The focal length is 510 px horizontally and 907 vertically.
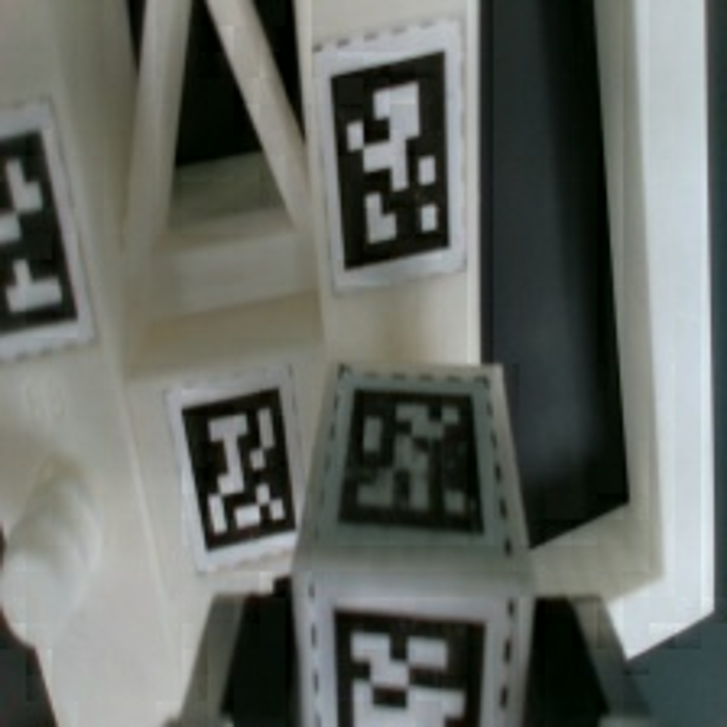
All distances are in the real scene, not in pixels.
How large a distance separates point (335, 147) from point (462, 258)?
0.032 meters

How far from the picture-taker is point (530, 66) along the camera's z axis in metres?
0.184

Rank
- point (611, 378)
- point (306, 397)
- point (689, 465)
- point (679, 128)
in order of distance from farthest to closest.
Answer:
point (611, 378) → point (689, 465) → point (679, 128) → point (306, 397)

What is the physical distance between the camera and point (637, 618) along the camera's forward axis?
208mm

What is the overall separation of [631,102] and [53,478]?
0.175 metres

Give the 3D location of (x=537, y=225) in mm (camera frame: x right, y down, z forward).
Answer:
(65, -29, 198)

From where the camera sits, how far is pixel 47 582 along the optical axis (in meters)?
0.115

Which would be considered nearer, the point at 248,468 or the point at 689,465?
the point at 248,468

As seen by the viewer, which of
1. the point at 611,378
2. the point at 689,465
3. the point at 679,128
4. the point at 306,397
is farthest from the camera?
the point at 611,378

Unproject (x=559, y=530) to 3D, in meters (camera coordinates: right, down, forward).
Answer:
(0.087, 0.044, 0.233)

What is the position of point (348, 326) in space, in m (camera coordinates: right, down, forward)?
(-0.005, -0.004, 0.121)

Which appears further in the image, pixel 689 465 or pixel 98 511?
pixel 689 465

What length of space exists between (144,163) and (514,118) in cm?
12.8

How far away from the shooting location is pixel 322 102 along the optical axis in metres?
0.109

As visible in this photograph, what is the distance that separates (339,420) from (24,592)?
0.263 ft

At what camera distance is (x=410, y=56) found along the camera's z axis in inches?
4.24

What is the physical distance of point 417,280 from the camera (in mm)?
119

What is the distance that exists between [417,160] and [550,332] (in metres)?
0.117

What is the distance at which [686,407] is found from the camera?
18.5 centimetres

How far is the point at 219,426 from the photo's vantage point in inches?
4.92

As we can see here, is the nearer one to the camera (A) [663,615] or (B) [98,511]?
(B) [98,511]

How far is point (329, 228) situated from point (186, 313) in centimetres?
4.1

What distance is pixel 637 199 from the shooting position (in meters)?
0.169
